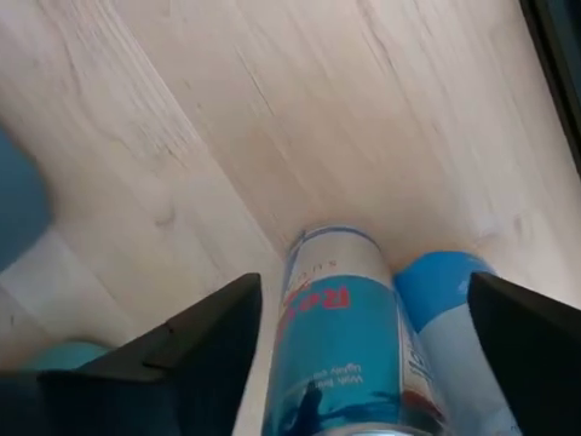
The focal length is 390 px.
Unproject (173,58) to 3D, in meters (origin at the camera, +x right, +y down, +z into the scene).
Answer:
(-0.052, -0.072, 0.183)

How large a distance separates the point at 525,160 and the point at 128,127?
0.639 feet

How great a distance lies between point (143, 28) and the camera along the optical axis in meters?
0.180

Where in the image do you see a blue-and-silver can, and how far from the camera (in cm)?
[339,327], 11.1 cm

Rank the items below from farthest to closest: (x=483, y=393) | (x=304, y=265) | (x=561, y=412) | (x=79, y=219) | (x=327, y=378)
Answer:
1. (x=79, y=219)
2. (x=304, y=265)
3. (x=483, y=393)
4. (x=327, y=378)
5. (x=561, y=412)

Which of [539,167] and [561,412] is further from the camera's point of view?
[539,167]

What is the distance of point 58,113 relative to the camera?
19.5cm

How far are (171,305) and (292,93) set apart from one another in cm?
13.2

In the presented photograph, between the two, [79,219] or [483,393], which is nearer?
[483,393]

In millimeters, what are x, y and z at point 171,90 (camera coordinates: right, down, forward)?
(-55, -59, 188)

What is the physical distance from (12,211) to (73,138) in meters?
0.043

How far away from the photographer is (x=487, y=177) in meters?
0.189

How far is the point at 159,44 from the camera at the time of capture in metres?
0.182

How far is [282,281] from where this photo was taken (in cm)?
21.3

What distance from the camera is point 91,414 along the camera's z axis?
1.68 inches

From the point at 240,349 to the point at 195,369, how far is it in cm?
2.2

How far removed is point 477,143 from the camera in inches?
7.25

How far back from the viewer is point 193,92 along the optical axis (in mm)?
187
